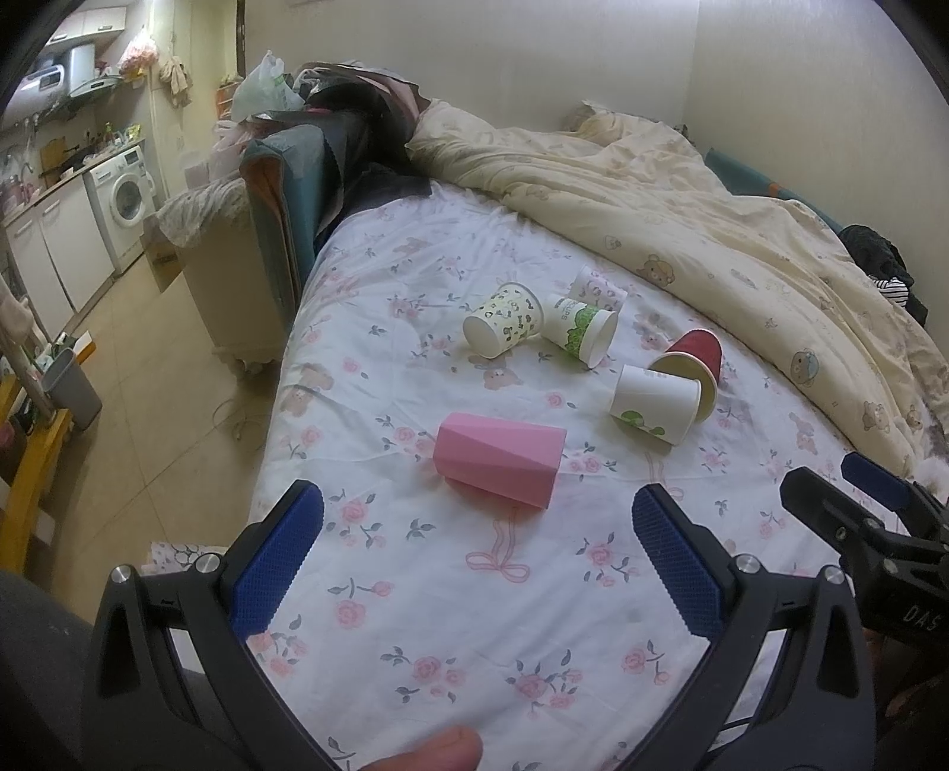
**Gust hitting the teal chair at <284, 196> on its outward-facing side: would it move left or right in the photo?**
Right

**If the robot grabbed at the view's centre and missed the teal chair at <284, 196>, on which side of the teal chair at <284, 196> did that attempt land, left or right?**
Right

